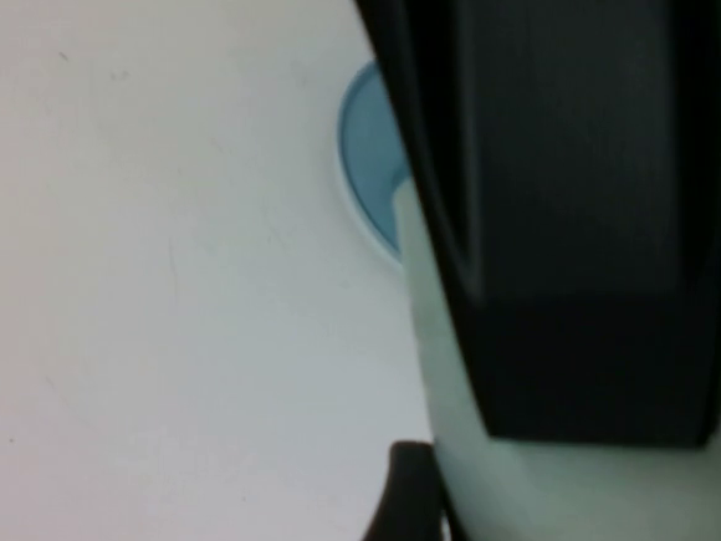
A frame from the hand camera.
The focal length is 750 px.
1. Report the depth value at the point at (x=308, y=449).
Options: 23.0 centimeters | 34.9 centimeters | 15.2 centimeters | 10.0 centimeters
34.9 centimeters
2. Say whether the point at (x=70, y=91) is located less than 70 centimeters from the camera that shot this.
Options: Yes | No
Yes
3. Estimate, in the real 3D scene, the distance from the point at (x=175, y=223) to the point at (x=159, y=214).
0.9 centimeters
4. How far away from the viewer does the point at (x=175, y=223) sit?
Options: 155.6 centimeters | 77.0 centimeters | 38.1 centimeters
38.1 centimeters
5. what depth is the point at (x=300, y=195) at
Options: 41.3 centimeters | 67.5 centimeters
41.3 centimeters
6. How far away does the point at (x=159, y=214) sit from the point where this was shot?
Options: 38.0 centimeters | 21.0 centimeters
38.0 centimeters
